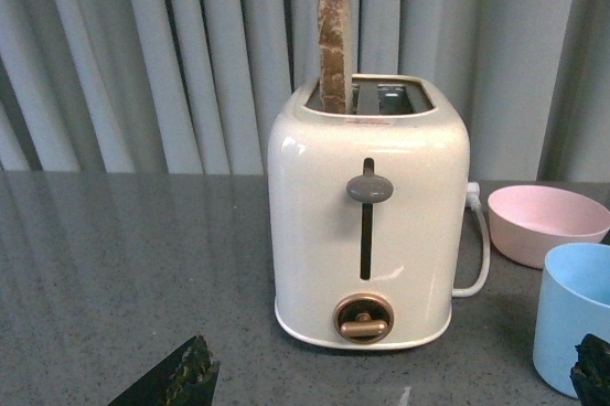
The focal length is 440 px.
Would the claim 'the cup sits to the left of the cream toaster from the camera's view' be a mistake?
yes

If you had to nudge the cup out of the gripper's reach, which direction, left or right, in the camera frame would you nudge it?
right

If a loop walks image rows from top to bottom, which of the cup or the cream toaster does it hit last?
the cup

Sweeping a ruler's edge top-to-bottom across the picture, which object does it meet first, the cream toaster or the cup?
the cream toaster

